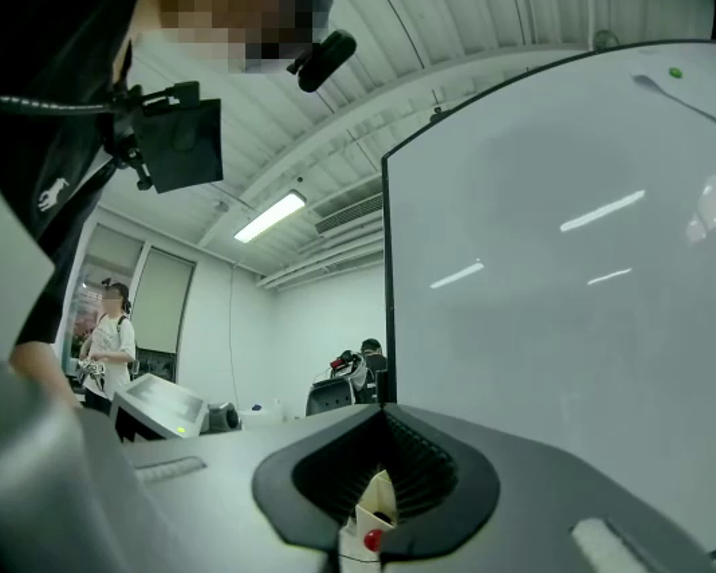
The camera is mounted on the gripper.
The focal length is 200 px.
- Compare point <408, 176> with point <276, 293>: which one is closer to the camera?
- Point <408, 176> is closer to the camera.
- Depth estimate for point <447, 385>, please. (in millimeters) No need to be exact.
- Close to 255 mm.
- Does point <464, 297> lie farther from the camera than point <280, 357>? Reply YES or NO.
- NO.
- Could you tell me how far apart point <532, 408> and point <464, 297> really are (millimeters)? No need to be exact.
- It's about 178 mm.
- closer one? point <225, 350> / point <532, 408>
- Pretty sure it's point <532, 408>.
- how far point <447, 385> from point <408, 176>
(in millimeters) No need to be exact.
- Approximately 441 mm.
- I need the actual distance from point <276, 293> to point <225, 350>, not the on-screen one. (in millimeters) No need to be exact.
- Best guess: 1574 mm.
